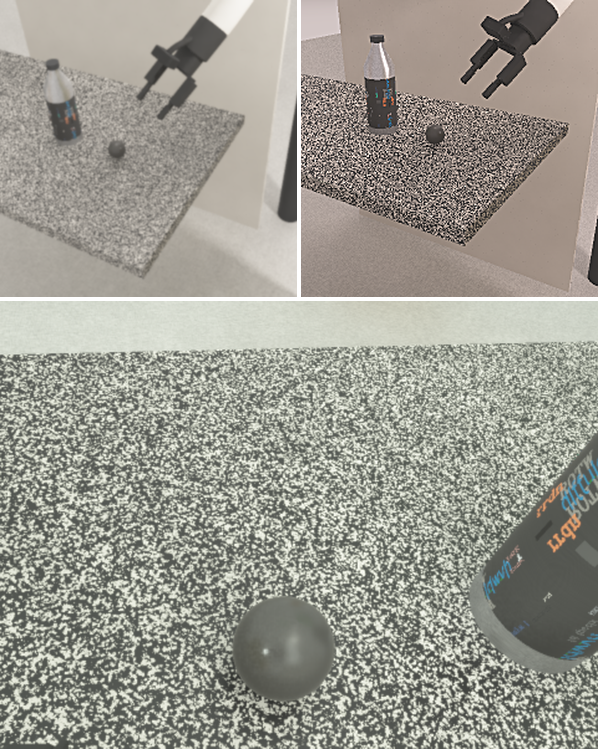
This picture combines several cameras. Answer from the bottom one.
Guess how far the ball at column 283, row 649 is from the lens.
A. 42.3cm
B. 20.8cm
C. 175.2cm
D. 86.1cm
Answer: B
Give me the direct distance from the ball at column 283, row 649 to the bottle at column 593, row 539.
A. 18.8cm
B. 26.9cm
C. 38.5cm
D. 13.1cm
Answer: D
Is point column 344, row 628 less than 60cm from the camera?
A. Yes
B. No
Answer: A
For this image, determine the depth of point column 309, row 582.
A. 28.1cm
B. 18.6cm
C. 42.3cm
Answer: A
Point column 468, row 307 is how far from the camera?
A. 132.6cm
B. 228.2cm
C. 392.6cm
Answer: B
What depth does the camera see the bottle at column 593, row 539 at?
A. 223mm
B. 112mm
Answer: A
